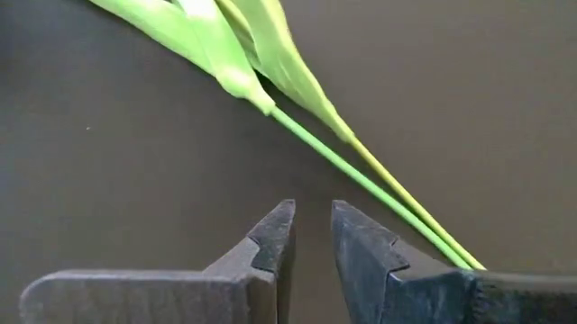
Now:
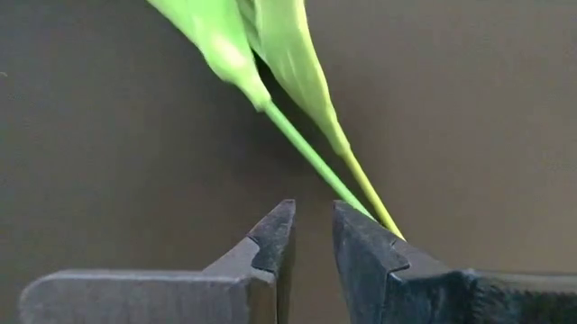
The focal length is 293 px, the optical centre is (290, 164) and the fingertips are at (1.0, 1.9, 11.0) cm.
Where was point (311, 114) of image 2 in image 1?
[312, 110]
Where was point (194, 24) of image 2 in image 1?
[209, 60]
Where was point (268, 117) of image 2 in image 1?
[276, 120]
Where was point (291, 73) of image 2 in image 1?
[287, 80]
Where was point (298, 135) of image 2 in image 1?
[305, 131]
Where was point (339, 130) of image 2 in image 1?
[340, 121]
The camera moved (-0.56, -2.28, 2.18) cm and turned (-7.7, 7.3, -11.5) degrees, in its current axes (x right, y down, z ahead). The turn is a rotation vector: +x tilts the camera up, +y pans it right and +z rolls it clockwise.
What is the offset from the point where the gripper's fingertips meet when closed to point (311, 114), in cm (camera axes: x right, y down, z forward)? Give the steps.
In image 1: (312, 110)
Lens distortion: small
Without the rotation = (312, 110) rotated by (7.7, -7.3, 11.5) degrees = (290, 70)
Disparity in y = 70 − 114 = -44 px
Pixels from centre = 70 − 164 = -94 px
Depth = (focal length × move down − pixels from centre × move ahead) ÷ disparity = (293 × (-2.28) − (-94) × 2.18) ÷ (-44) = (-668.04 − (-204.92)) ÷ (-44) = -463.12 ÷ (-44) = 10.5 cm
Right of the camera = (x − centre x) × depth ÷ focal length = (311 − 290) × 10.5 ÷ 293 = 0.8 cm
Down from the camera = (y − centre y) × depth ÷ focal length = (114 − 164) × 10.5 ÷ 293 = -1.8 cm
Offset = (right, down, depth) − fingertips = (0.8, -1.8, 10.5) − (1.0, 1.9, 11.0) = (-0.2, -3.7, -0.5) cm
Between the fingers? no
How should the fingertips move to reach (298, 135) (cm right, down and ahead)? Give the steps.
In image 1: (305, 131)
Lens distortion: small
Without the rotation = (305, 131) rotated by (7.7, -7.3, 11.5) degrees = (278, 90)
Disparity in y = 90 − 135 = -45 px
Pixels from centre = 90 − 164 = -74 px
Depth = (focal length × move down − pixels from centre × move ahead) ÷ disparity = (293 × (-2.28) − (-74) × 2.18) ÷ (-45) = (-668.04 − (-161.32)) ÷ (-45) = -506.72 ÷ (-45) = 11.3 cm
Right of the camera = (x − centre x) × depth ÷ focal length = (298 − 290) × 11.3 ÷ 293 = 0.3 cm
Down from the camera = (y − centre y) × depth ÷ focal length = (135 − 164) × 11.3 ÷ 293 = -1.1 cm
Offset = (right, down, depth) − fingertips = (0.3, -1.1, 11.3) − (1.0, 1.9, 11.0) = (-0.7, -3.0, 0.3) cm
Between the fingers? no
